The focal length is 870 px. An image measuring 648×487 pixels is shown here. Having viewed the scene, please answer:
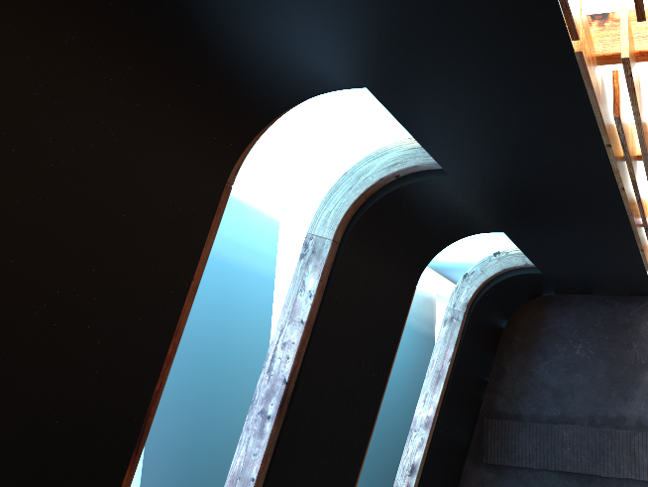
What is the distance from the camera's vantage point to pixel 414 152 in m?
5.06

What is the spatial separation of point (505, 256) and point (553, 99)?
4.49 meters

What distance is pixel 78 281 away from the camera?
10.4 ft

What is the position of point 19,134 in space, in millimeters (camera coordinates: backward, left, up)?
(-2711, 976, 346)

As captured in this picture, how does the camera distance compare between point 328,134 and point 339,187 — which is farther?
point 328,134

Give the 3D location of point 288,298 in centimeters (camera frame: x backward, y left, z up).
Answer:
(-518, 21, -32)

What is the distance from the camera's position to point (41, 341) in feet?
10.1

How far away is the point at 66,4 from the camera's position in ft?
8.67

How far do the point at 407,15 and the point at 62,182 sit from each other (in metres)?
1.34

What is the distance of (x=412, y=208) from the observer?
18.3 ft

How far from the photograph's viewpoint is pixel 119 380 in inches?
140

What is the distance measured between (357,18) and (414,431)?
5.68 metres

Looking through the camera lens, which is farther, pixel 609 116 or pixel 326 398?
pixel 326 398

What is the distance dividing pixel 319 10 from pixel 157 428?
11.2ft

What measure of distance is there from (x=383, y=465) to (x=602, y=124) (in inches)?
264

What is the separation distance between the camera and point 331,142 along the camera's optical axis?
20.7 ft

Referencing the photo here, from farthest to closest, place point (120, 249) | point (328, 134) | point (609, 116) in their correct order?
1. point (328, 134)
2. point (609, 116)
3. point (120, 249)

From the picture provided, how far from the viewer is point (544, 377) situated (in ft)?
30.8

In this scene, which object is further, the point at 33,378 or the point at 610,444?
the point at 610,444

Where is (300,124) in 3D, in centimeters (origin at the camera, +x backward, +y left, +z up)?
(-596, 16, 82)

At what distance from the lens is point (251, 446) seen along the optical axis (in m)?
5.09

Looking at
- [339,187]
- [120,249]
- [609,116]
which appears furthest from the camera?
[339,187]

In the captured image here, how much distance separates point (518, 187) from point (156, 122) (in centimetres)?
261
